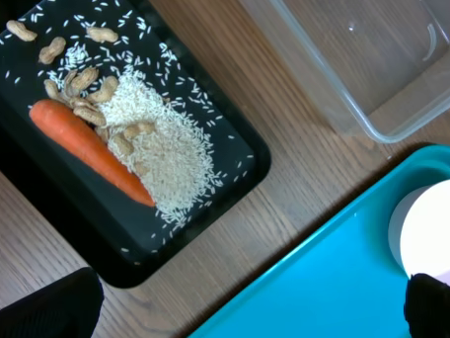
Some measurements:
Which half of the picture would contain the carrot located at (61,126), right or left, after a flip that keeps the top and bottom edges where they are?
Answer: right
To move the black tray located at (99,224) closer to the middle of the picture, which way would it have to go, left or right?
Answer: right
Counting everything to the gripper's left as seen by the camera, is the carrot located at (61,126) one of the things counted?
Answer: yes
